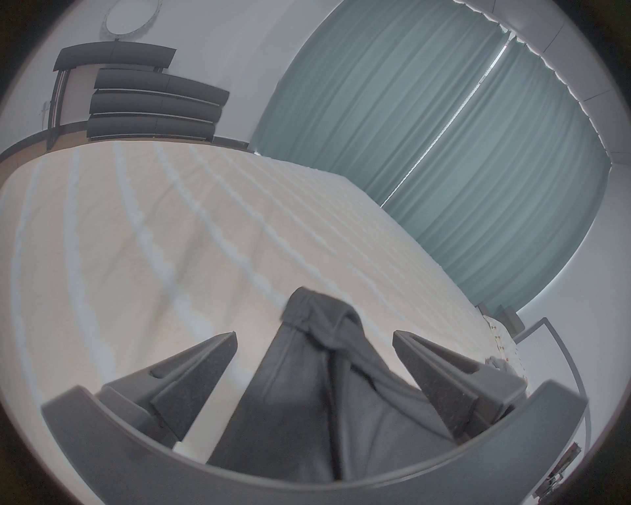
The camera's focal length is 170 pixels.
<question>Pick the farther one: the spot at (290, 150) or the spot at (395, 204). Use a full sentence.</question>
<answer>When the spot at (290, 150) and the spot at (395, 204) are compared by camera distance, the farther is the spot at (290, 150).</answer>
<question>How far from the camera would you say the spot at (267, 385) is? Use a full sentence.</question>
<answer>Along the camera's viewing axis, the spot at (267, 385) is 101 mm out.</answer>
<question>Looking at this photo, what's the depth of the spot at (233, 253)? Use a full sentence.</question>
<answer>The camera is separated from the spot at (233, 253) by 175 mm.</answer>
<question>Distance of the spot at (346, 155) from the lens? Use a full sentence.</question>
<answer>The z-distance from the camera to the spot at (346, 155) is 1349 mm.</answer>
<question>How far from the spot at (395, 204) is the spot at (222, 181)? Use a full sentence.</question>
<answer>distance from the spot at (222, 181) to the spot at (395, 204) is roughly 1312 mm</answer>
